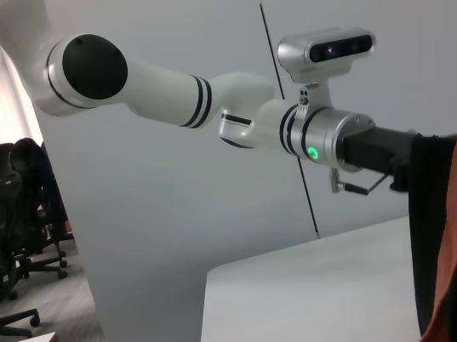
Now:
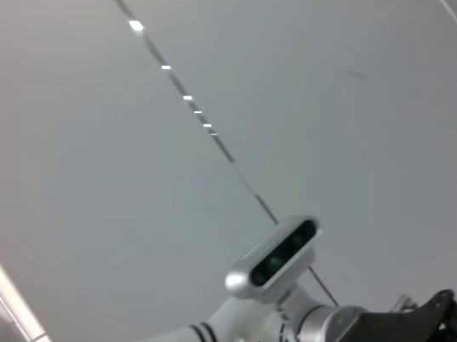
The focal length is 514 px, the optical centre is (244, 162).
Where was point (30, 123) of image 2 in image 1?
out of view
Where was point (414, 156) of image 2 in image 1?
[418, 46]
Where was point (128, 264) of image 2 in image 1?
[124, 38]
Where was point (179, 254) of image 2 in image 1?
[174, 49]
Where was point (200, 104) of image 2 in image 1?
out of view
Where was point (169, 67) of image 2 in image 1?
out of view
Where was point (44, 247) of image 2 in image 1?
out of view
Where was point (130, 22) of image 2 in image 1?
out of view
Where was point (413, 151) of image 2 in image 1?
[419, 41]
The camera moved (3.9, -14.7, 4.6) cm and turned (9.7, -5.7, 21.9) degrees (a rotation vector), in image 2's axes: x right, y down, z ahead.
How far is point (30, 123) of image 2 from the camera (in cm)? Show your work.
Same point in image 1: out of view, so can't triangulate
Depth ≈ 80.7 cm
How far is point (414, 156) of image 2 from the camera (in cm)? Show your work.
Same point in image 1: (418, 46)
Lens distortion: small
Corrected for the turn = (418, 46) rotated by (-9.7, 5.7, -21.9) degrees = (428, 65)
Shift in y = 65 - 156 = -91 px
Pixels from centre = 65 - 162 = -97 px
Depth = (focal length · move down - pixels from centre · move ahead) / shift = (514 · (-14.7) - (-97) · 4.6) / (-91) = (-7555.8 - (-446.2)) / (-91) = -7109.6 / (-91) = 78.1 cm
